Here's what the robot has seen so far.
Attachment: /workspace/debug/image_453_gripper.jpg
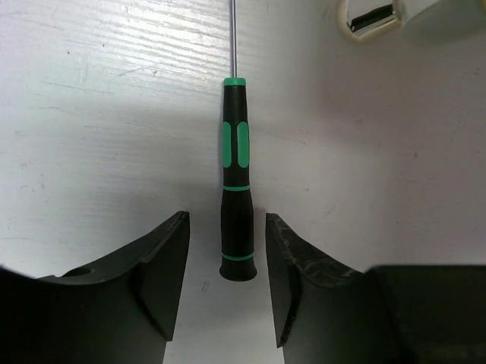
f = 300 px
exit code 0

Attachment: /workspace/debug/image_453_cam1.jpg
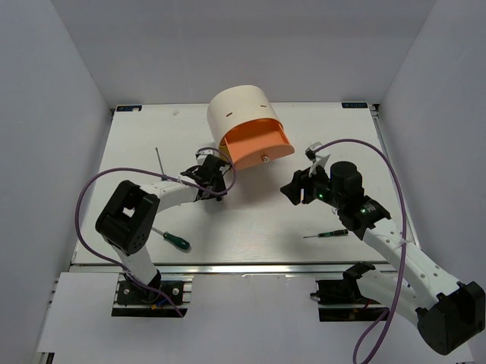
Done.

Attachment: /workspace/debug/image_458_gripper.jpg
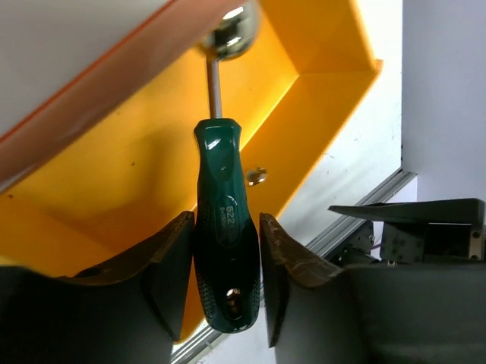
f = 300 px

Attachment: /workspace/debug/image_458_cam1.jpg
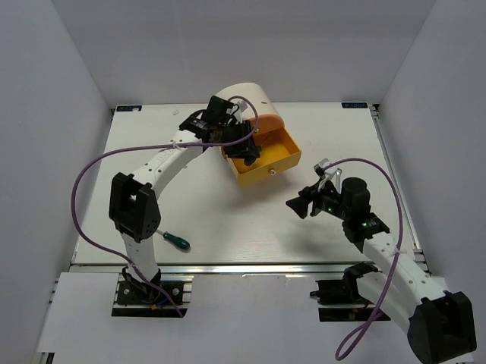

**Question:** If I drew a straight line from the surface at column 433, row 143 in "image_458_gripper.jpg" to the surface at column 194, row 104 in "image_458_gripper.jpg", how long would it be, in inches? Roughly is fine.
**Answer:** About 23 inches, straight-line.

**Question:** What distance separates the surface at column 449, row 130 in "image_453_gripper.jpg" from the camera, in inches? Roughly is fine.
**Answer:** Maybe 6 inches.

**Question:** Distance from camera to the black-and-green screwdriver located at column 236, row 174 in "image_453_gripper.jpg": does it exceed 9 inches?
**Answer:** No

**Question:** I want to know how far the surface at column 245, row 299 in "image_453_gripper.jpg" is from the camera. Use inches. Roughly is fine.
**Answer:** Around 7 inches.

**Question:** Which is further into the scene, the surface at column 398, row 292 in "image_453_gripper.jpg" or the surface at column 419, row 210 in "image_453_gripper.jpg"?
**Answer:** The surface at column 419, row 210 in "image_453_gripper.jpg" lies farther out.

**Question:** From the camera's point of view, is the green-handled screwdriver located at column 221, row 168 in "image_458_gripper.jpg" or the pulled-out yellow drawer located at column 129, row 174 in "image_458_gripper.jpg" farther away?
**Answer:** The farther one is the pulled-out yellow drawer.

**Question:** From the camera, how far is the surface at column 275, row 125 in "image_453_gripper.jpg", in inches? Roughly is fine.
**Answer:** Looks like 6 inches.

